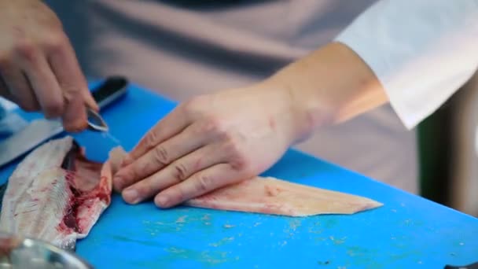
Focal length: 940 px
Query: Depth estimate for the raw fish fillet @ (277, 197), please. Answer in m.
Result: 0.888
Query: What's the depth of the black knife handle @ (110, 90) in this frame in m?
Result: 1.113
Query: Which of point (224, 46) and point (446, 70) is at the greater distance from the camera?
Result: point (224, 46)
Query: Find the depth of point (48, 188). Answer in m.
Result: 0.896
Query: For this image, determine the depth of point (384, 62). Answer in m.
Result: 0.942
Query: Distance from point (384, 62) to the raw fish fillet @ (277, 197) in m?
Result: 0.180
